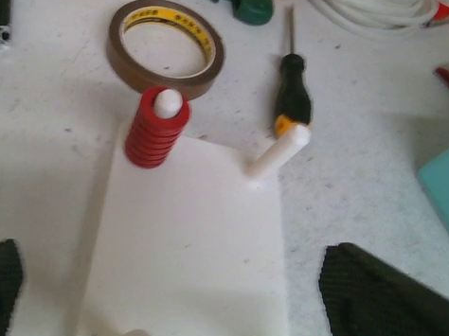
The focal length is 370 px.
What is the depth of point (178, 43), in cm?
33.4
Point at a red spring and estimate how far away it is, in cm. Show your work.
Location: (153, 134)
Edges: (135, 117), (175, 140)
Span in the image = sqrt((175 - 135)**2 + (140 - 117)**2) = 46 px
Actual span ~ 2.7 cm
Distance = focal length * actual span / span in the image = 370 * 2.7 / 46 = 21.7 cm
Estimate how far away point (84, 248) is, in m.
0.217
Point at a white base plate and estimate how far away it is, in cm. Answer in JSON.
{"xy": [188, 270], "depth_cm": 21.4}
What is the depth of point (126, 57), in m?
0.281
